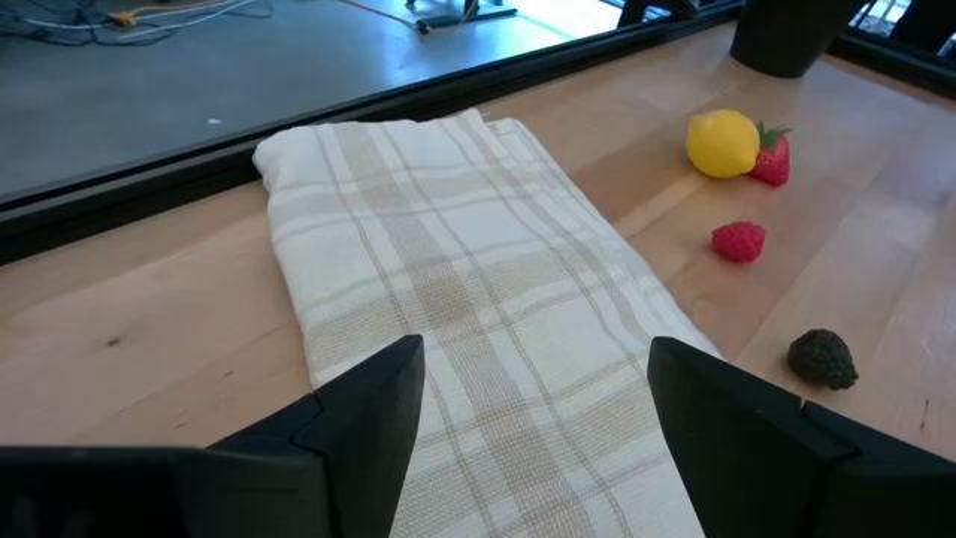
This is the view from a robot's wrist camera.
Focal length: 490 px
In which direction and by how much should the end effector translate sideways to align with the lemon near (722, 142)?
right 6.0 inches
How far ahead, along the approach direction, is the lemon near (722, 142) from the gripper fingers?
~9.5 inches
Along the line the hand is pointing, how far ahead of the fingertips does the checked cloth near (447, 269) lie?
~4.5 inches
Need to align with the strawberry near (771, 157): what's my horizontal and vertical correction?
right 7.6 inches / up 0.6 inches
distance gripper fingertips→the raspberry near (738, 238)?
~8.7 inches
How far off are the gripper fingertips from the blackberry near (822, 359)?
~7.4 inches
Give me the side offset to the checked cloth near (447, 269), measured from the fingertips.
left 1.1 inches
Should the gripper go up or down in the onboard camera view so it's aimed squarely at the lemon near (722, 142)?
up
